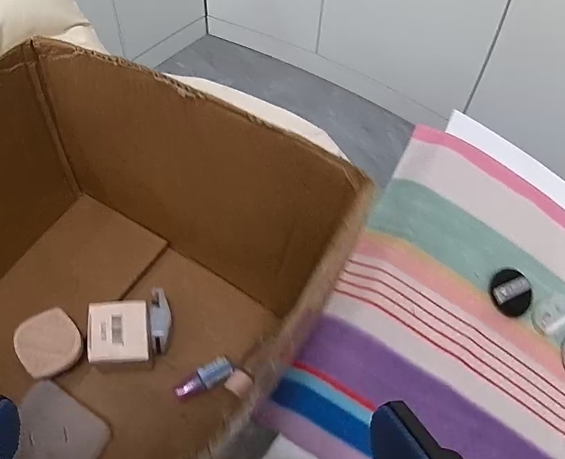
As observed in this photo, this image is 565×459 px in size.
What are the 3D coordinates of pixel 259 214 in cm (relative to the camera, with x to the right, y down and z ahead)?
(-1.7, -1.1, 30.4)

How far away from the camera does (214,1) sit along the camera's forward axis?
1278 millimetres

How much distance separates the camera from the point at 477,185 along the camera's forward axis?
47.7 cm

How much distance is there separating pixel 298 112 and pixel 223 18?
46.6cm

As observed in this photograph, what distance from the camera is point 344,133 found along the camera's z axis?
1.16 meters

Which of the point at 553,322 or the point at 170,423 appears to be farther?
the point at 553,322

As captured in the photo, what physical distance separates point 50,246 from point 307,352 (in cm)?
29.3

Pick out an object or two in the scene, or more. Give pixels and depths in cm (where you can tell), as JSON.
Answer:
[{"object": "black round tin", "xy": [511, 294], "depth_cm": 38.1}, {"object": "pink rounded compact", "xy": [47, 343], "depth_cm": 32.6}, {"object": "clear flat plastic case", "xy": [61, 446]}, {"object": "clear small jar", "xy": [553, 318]}, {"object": "striped cloth", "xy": [498, 369], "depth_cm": 35.3}, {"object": "small white carton", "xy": [119, 333], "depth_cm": 32.0}]

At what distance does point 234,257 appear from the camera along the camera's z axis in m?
0.37

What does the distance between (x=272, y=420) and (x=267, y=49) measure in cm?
126.0

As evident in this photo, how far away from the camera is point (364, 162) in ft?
3.64

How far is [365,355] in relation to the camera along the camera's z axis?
348 mm

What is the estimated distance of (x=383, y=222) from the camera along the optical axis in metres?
0.43

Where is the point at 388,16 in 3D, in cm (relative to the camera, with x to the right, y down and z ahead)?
(30.6, -56.6, 100.3)

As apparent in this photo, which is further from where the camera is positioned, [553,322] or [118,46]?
[118,46]

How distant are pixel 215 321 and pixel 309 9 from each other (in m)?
1.05

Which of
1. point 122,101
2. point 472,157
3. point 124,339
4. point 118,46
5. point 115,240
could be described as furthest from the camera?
point 118,46

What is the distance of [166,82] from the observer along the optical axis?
10.08 inches
